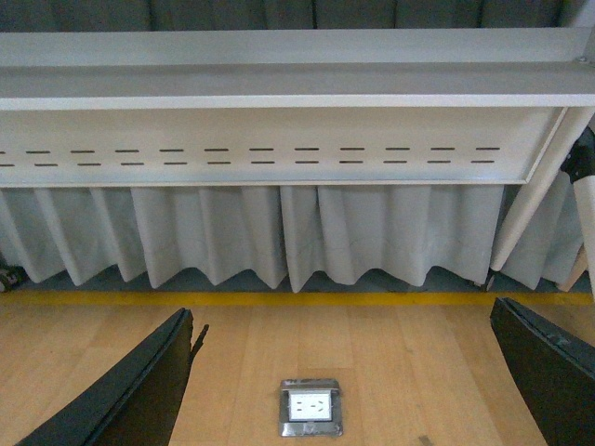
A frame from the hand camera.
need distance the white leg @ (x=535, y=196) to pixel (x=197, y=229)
30 inches

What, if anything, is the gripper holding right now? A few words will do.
Nothing, it's empty

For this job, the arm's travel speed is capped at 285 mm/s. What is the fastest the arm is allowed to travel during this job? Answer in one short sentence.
The arm may travel at up to 285 mm/s.

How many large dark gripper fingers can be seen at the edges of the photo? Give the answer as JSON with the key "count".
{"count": 2}

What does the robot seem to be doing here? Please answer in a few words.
Approaching a small silver box-like object

